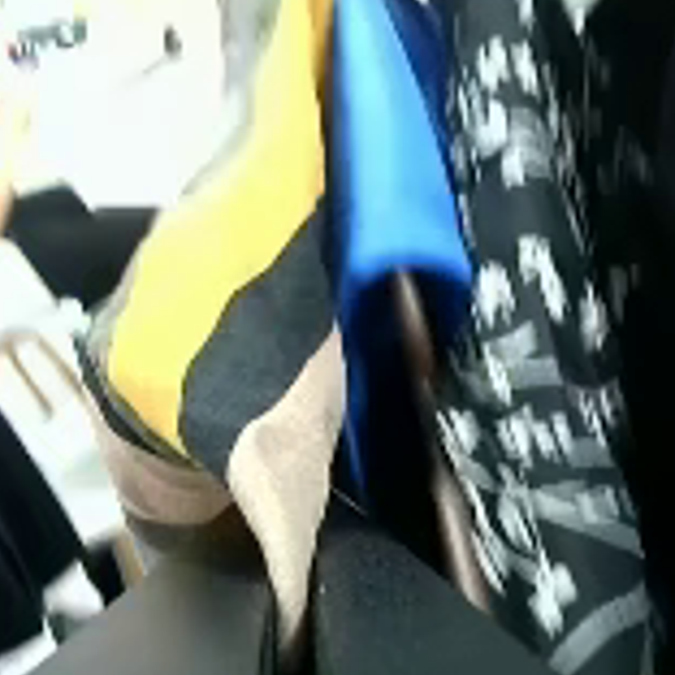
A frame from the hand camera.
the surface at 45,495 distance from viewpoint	127 cm
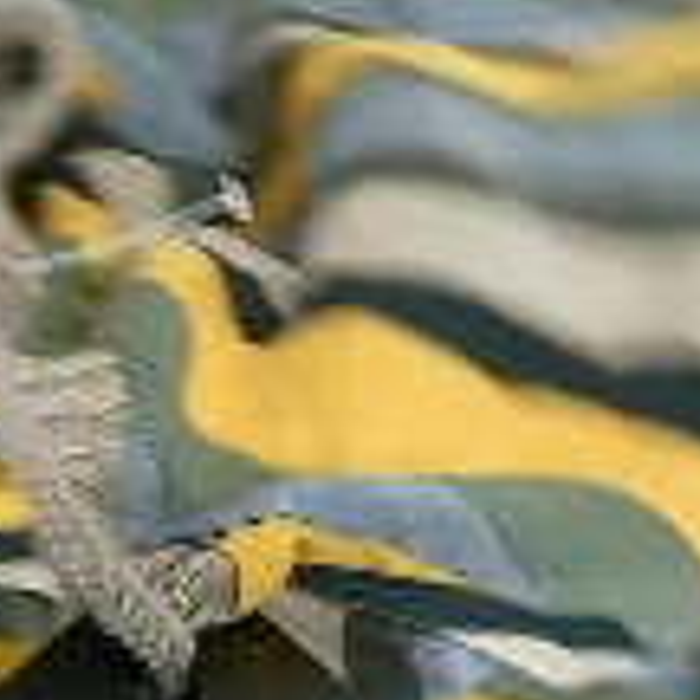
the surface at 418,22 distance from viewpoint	35 cm
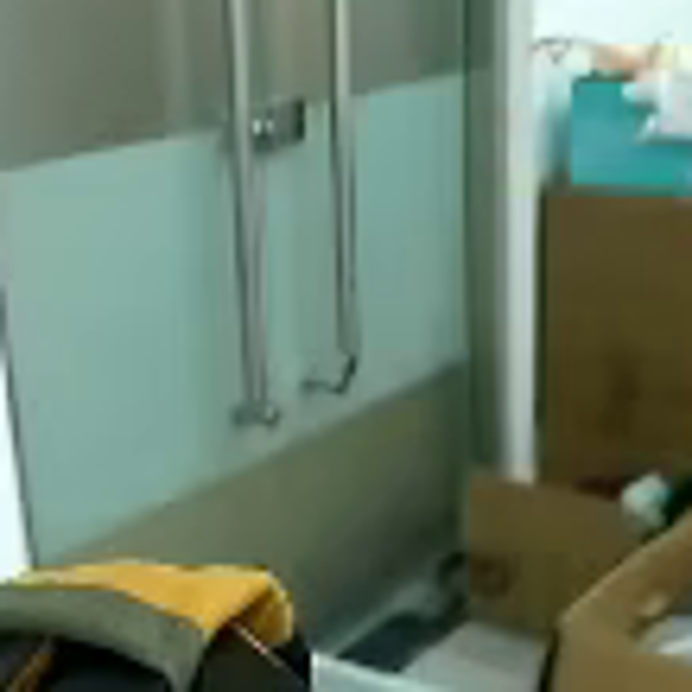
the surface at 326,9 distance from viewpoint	246 cm
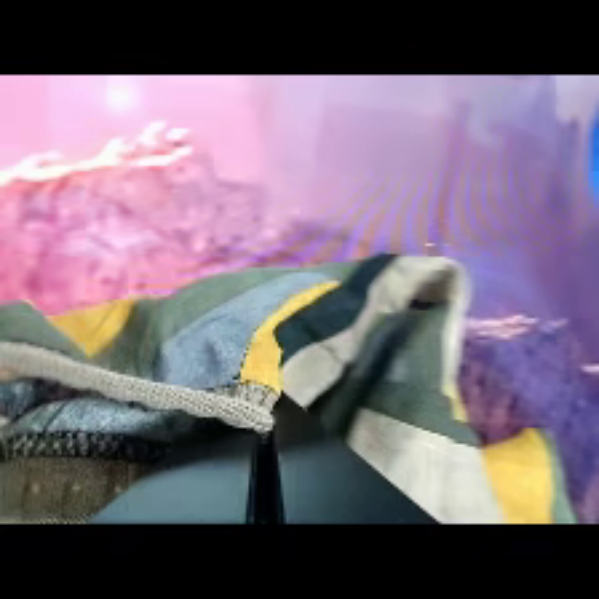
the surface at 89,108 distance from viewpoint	18 cm
